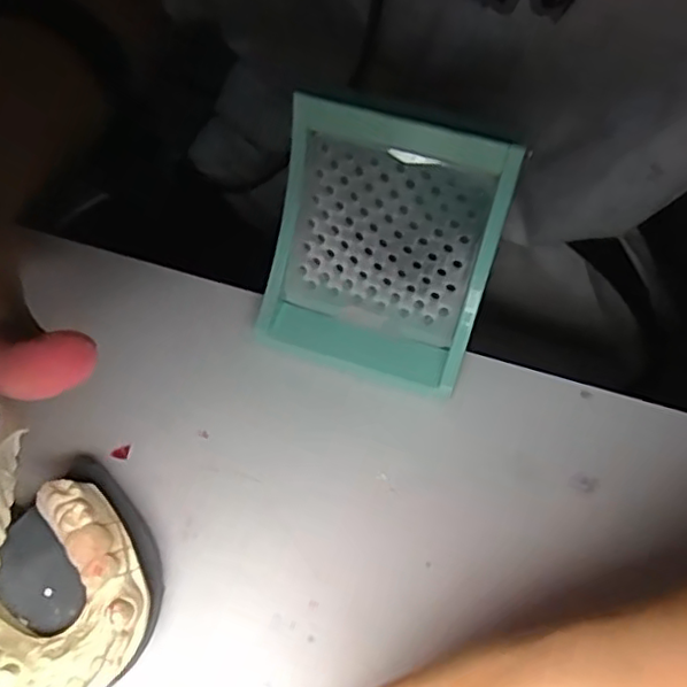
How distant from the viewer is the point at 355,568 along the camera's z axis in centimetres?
23.3

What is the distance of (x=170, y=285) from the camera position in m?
0.275

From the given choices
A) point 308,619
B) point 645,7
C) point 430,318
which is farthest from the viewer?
point 645,7

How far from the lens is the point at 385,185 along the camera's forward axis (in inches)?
9.39

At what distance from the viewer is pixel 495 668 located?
0.144 m

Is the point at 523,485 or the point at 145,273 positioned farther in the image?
the point at 145,273

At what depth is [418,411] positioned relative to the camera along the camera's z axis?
0.251 metres

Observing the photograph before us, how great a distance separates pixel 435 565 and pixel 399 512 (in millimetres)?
21

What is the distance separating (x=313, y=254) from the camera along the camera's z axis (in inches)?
10.02

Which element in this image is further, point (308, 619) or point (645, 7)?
point (645, 7)

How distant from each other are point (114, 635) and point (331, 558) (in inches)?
2.83

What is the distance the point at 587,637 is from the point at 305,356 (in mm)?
145

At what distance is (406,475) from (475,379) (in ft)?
0.145

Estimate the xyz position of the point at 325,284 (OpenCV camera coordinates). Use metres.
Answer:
(-0.007, -0.022, 0.258)

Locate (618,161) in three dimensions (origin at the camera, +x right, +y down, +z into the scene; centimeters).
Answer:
(13.2, -8.7, 33.5)

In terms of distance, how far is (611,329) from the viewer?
44.4 cm

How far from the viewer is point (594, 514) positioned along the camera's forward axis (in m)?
0.235

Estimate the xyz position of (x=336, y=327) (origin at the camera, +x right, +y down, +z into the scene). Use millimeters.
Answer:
(-3, -6, 264)

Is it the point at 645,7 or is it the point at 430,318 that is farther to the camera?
the point at 645,7

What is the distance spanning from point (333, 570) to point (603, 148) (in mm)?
249

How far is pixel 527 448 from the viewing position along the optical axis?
0.248m

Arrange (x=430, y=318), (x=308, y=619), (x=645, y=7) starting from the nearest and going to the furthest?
1. (x=308, y=619)
2. (x=430, y=318)
3. (x=645, y=7)

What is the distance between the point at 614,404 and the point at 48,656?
201 mm
